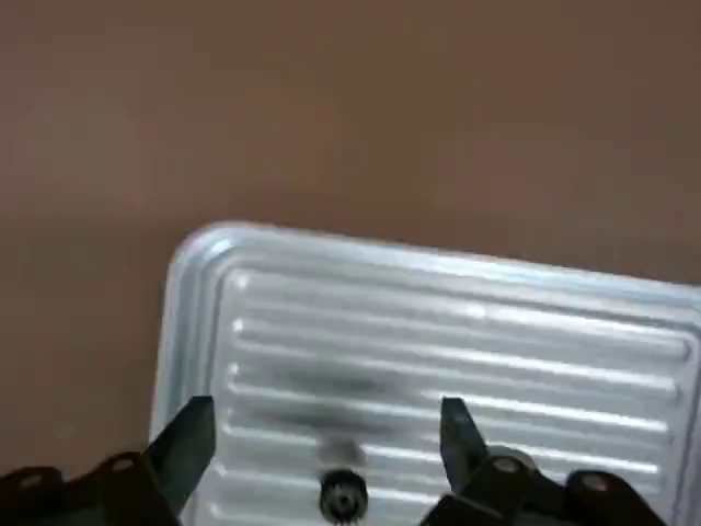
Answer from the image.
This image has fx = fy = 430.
Q: Is the direct distance between the gear at (344, 490) and the gripper's fingertips over 2.9 cm? Yes or no?
A: yes
Q: Is the straight-line separation between the tray at (326, 344) and the gripper's fingertips more than 8 cm? Yes or no?
A: no
